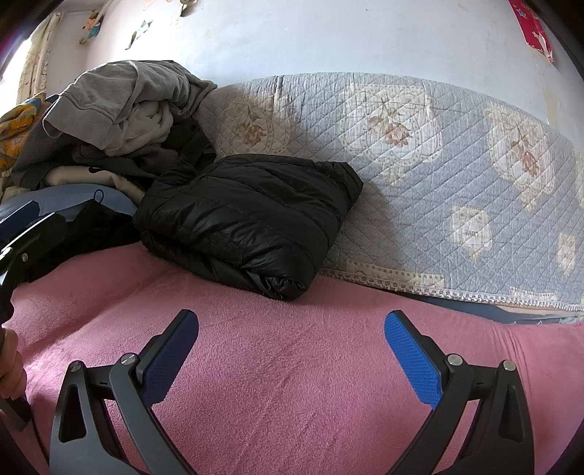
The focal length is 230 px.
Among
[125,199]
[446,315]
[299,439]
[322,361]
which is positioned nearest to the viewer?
[299,439]

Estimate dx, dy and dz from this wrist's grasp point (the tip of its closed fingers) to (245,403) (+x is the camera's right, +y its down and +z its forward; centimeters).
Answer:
(-3.7, 8.3, 0.9)

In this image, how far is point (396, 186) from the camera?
34.7 centimetres

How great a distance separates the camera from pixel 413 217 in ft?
1.10

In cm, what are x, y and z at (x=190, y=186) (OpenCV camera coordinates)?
(-13.2, -7.8, 26.5)

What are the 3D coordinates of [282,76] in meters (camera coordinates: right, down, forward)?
(-0.021, -0.378, 0.398)

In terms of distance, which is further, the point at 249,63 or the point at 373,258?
the point at 249,63

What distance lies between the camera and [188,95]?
45.5 cm

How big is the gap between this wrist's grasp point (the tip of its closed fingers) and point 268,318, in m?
0.11

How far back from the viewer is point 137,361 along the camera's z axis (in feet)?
0.20

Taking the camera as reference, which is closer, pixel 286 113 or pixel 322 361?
pixel 322 361

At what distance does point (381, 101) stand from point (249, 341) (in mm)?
438

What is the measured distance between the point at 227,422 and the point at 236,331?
0.10m

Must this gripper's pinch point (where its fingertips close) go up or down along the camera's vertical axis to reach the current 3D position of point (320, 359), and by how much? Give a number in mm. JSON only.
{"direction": "down", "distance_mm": 66}

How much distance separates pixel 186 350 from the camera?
0.297 feet

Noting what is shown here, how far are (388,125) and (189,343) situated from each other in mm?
426

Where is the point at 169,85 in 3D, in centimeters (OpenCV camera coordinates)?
(-26.0, -34.0, 33.1)

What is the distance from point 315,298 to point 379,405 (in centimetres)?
14.7

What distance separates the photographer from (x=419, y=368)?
0.07 meters

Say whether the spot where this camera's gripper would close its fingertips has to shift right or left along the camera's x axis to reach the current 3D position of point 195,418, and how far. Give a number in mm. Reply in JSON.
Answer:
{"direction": "left", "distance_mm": 71}

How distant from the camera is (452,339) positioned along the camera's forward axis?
187 millimetres

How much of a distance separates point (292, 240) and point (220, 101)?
0.47 meters

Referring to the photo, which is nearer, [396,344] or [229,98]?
[396,344]

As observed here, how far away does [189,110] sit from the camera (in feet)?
1.57

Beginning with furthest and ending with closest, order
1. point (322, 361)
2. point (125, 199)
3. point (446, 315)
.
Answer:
point (125, 199)
point (446, 315)
point (322, 361)

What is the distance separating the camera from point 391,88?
31.9 cm

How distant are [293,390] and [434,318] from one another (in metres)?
0.20
